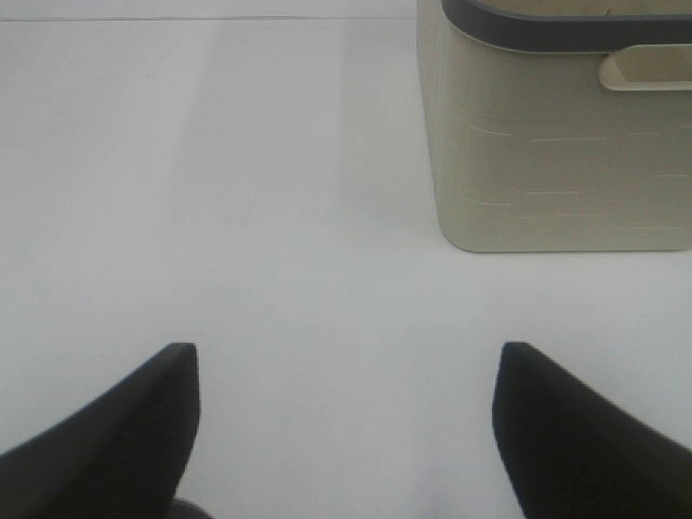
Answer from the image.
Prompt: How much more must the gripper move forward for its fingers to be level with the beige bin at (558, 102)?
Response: The forward offset of the beige bin at (558, 102) from the gripper's fingertips along the gripper's axis is 19.1 centimeters.

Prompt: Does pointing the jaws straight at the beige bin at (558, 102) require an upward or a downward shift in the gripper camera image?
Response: For the fingers to point right at the beige bin at (558, 102), the wrist-cam view says move up.

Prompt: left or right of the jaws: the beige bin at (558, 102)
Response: In the photo, the beige bin at (558, 102) is found to the right of the gripper.

